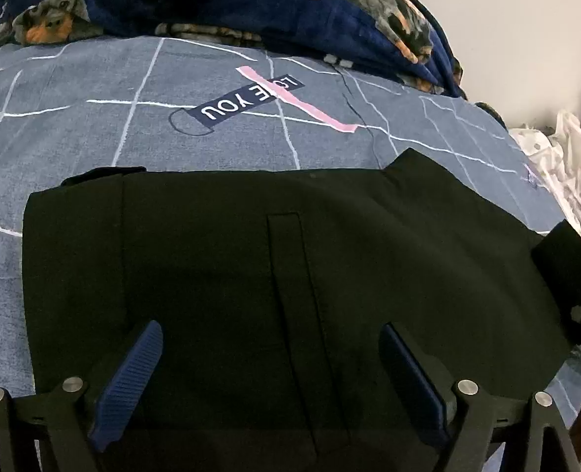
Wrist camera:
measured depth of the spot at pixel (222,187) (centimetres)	15.1
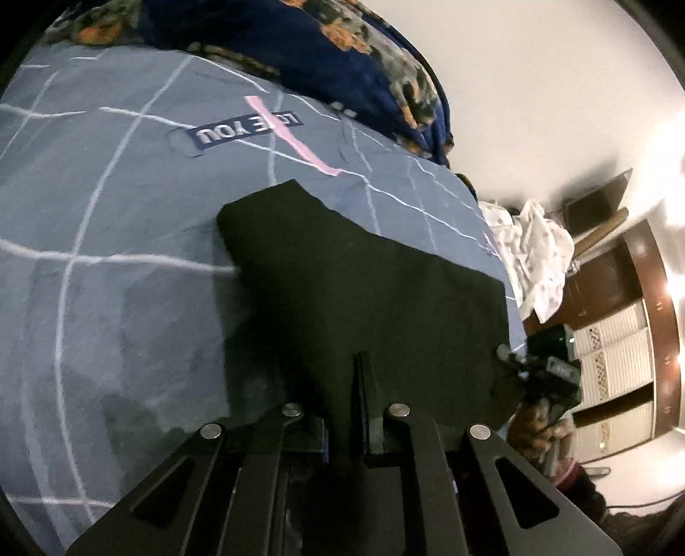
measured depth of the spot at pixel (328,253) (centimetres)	16.2
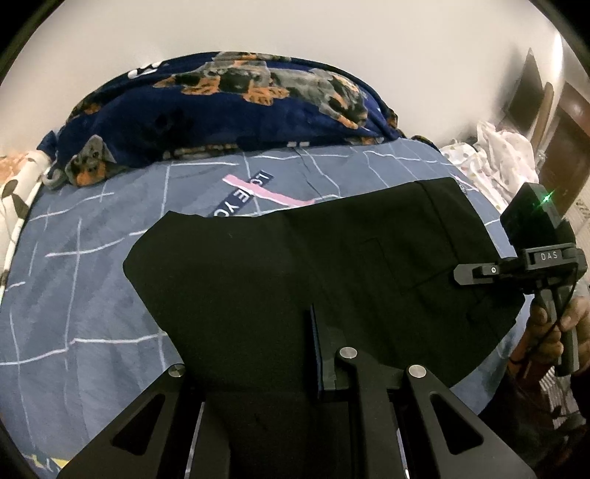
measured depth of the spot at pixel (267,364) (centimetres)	10.1
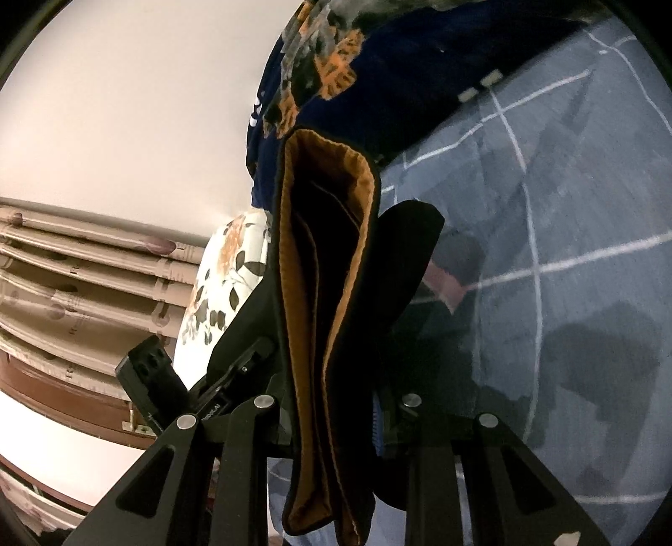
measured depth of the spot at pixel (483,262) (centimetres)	14.4
